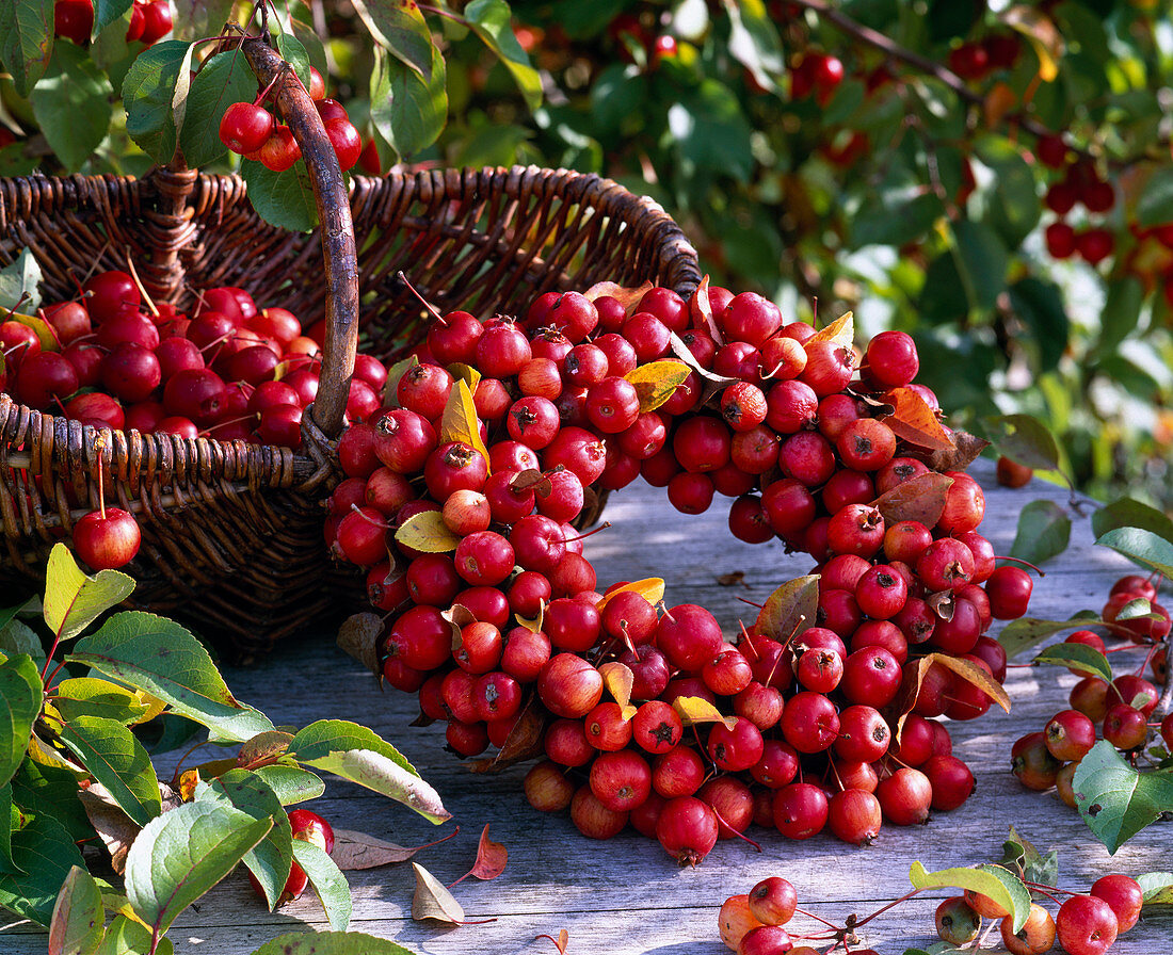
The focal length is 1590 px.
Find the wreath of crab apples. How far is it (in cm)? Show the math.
Pixel: (636, 654)
Edges: (342, 443), (1006, 695)
Size in the image = √((1006 − 342)² + (695 − 443)²) = 710 px
True size ≈ 30.8 cm
Depth = focal length × true size / size in the image = 1590 × 30.8 / 710 = 69.0 cm
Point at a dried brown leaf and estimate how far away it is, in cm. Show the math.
Pixel: (372, 850)
Edges: (330, 852), (459, 831)
Size in the image = √((459 − 330)² + (852 − 831)²) = 131 px
True size ≈ 5.5 cm
Depth = focal length × true size / size in the image = 1590 × 5.5 / 131 = 66.8 cm
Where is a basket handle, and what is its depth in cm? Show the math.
Pixel: (331, 231)
Edges: (264, 42), (338, 435)
Size in the image = √((338 − 264)² + (435 − 42)²) = 400 px
True size ≈ 18.2 cm
Depth = focal length × true size / size in the image = 1590 × 18.2 / 400 = 72.3 cm
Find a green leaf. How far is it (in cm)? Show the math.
Pixel: (169, 672)
Edges: (101, 629), (266, 730)
Size in the image = √((266 − 101)² + (730 − 629)²) = 193 px
True size ≈ 7.7 cm
Depth = focal length × true size / size in the image = 1590 × 7.7 / 193 = 63.4 cm
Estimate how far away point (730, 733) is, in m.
0.657
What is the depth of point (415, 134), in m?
0.865
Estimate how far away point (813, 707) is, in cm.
66.3
